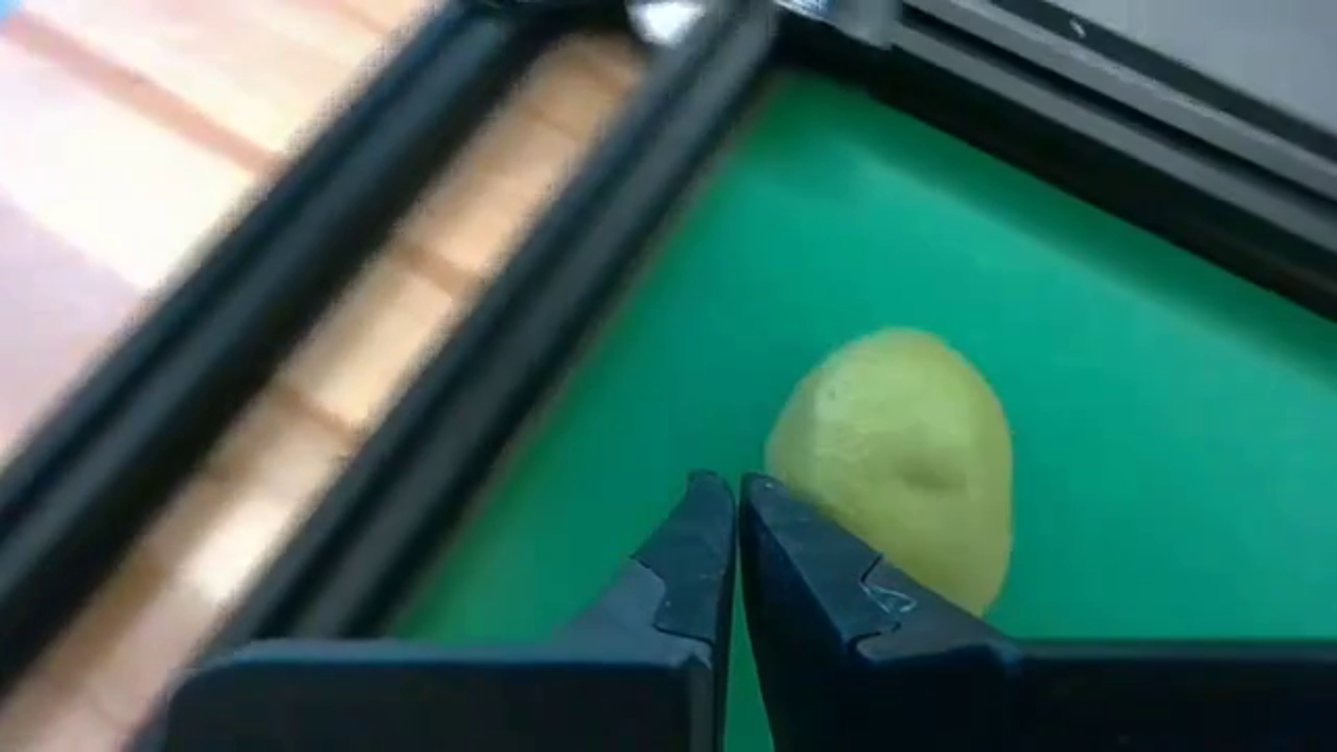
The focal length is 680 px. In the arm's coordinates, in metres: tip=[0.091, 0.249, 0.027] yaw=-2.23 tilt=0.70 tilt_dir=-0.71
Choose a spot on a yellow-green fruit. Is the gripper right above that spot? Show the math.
Yellow-green fruit: pixel (888, 445)
Going straight down, the gripper lands at: (713, 533)
Offset right in the image ≈ 0.029 m
Offset up in the image ≈ 0.012 m
Image right, in the arm's axes = (cos(yaw), sin(yaw)) = (cos(-2.23), sin(-2.23)) = (-0.612, -0.790)
Image up, in the arm's axes = (-sin(yaw), cos(yaw)) = (0.790, -0.612)
Move = offset right × image right + offset up × image up = 0.029 × (-0.612, -0.790) + 0.012 × (0.790, -0.612) = (-0.008, -0.030) m
Goal = tip + move = (0.091, 0.249) + (-0.008, -0.030) = (0.083, 0.219) m
Distance to move = √((-0.008)² + (-0.030)²) = 0.031 m
Lined up (within 0.02 m)? 0.031 ≥ 0.02, so no
